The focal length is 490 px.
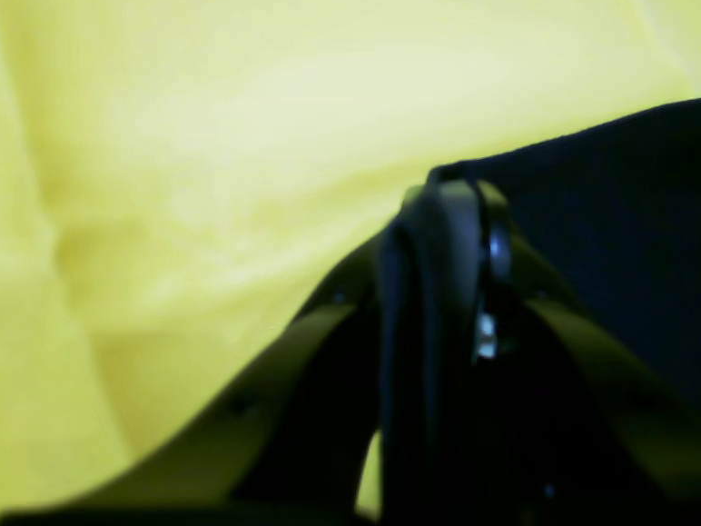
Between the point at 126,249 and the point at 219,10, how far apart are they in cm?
8.3

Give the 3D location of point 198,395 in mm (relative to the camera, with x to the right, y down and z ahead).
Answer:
(-40, 36, 145)

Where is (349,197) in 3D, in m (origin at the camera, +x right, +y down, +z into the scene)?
(0.000, -0.021, 0.164)

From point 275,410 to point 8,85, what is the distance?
141 mm

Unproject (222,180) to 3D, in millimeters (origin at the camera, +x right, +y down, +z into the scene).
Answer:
(-37, -25, 158)

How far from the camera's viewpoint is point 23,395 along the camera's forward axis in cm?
14.1

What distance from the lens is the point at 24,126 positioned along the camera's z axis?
15.4 centimetres

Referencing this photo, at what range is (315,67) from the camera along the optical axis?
173mm

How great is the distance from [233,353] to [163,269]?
0.031 m

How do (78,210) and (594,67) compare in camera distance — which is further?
(594,67)

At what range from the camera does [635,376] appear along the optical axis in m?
0.065

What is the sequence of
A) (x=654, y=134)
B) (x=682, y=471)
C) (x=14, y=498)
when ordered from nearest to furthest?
(x=682, y=471), (x=14, y=498), (x=654, y=134)

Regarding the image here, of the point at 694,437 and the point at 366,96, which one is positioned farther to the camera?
the point at 366,96

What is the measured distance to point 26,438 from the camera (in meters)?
0.139

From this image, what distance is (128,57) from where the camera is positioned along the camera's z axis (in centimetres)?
16.1

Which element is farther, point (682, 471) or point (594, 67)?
point (594, 67)

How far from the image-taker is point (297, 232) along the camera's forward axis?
0.517 ft

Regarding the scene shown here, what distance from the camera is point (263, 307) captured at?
0.150m

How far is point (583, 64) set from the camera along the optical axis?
20.8 centimetres

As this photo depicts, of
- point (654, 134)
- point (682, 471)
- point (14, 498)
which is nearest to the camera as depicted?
point (682, 471)

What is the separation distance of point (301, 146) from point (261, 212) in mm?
26

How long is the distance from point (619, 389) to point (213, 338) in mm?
112

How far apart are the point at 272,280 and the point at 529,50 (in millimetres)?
147
